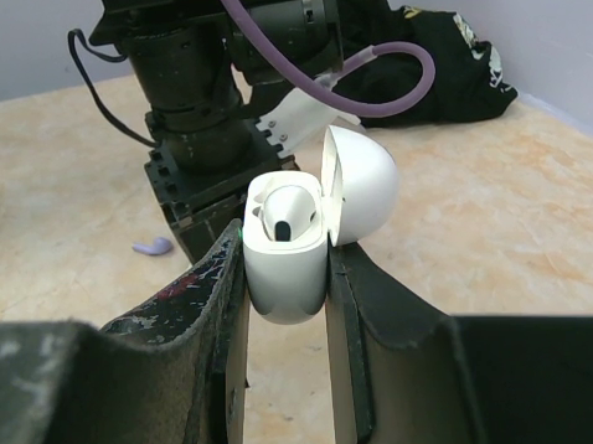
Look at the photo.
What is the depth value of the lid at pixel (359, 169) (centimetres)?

11.4 centimetres or so.

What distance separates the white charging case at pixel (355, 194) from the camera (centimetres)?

It's 11.0 centimetres away.

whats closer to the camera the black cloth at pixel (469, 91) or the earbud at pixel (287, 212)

Should be the earbud.

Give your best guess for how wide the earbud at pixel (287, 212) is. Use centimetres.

I'd put it at 1.4 centimetres.

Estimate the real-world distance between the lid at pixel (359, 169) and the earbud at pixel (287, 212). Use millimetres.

20 millimetres or so.

